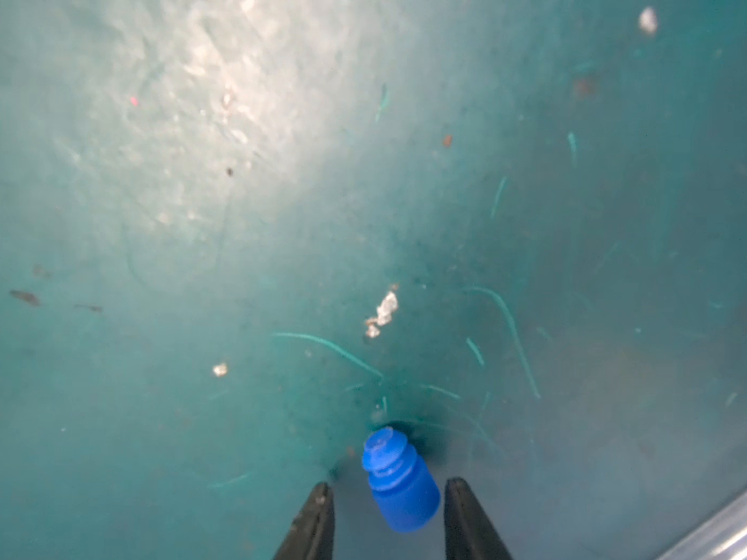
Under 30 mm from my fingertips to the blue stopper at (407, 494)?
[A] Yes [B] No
[A] Yes
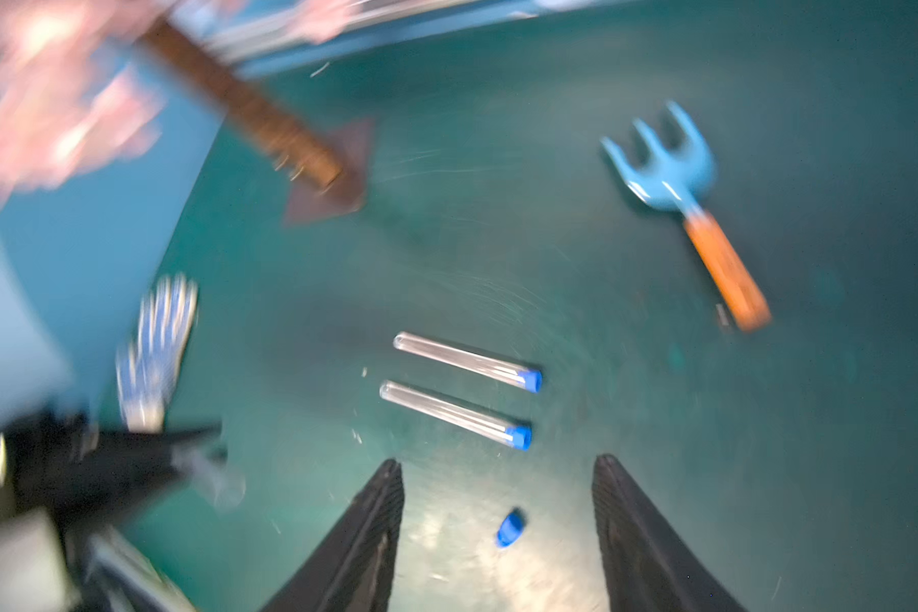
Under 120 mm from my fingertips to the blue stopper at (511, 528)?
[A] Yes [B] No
[B] No
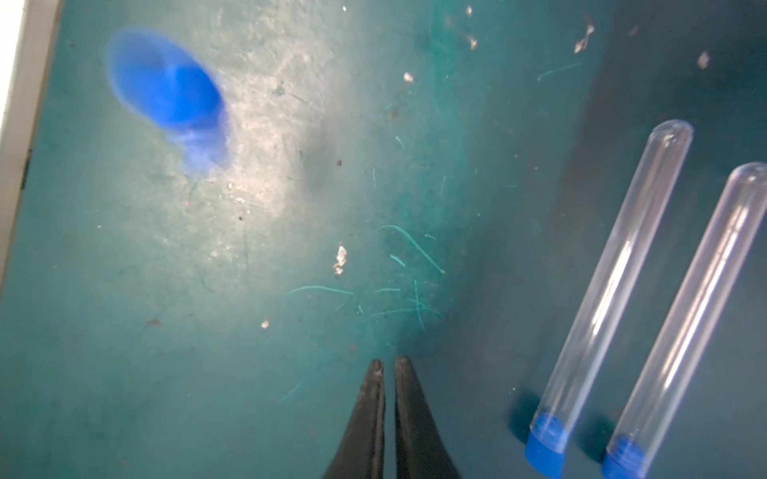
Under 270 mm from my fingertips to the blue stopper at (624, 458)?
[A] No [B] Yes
[B] Yes
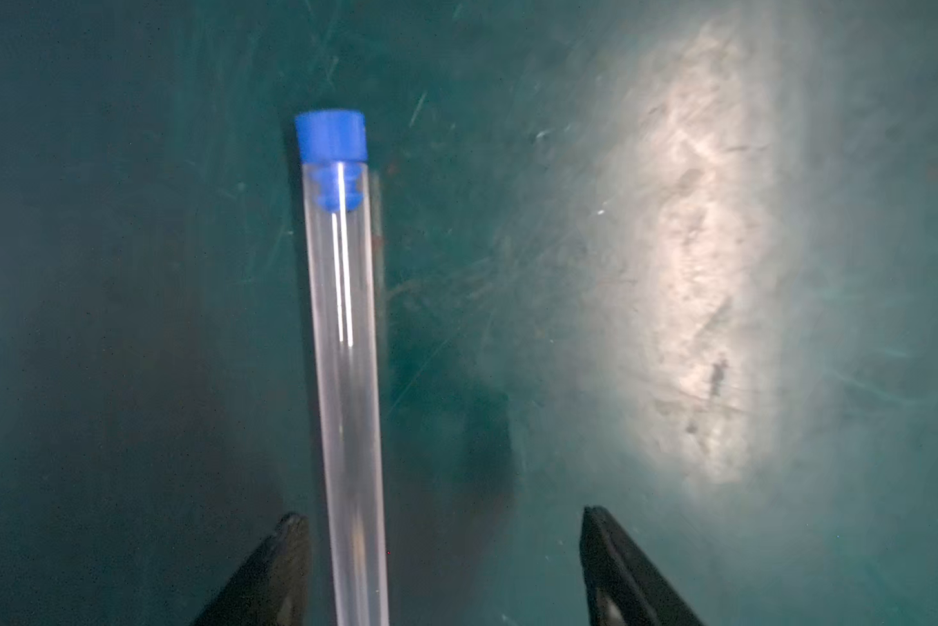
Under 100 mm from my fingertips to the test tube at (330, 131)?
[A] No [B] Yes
[B] Yes
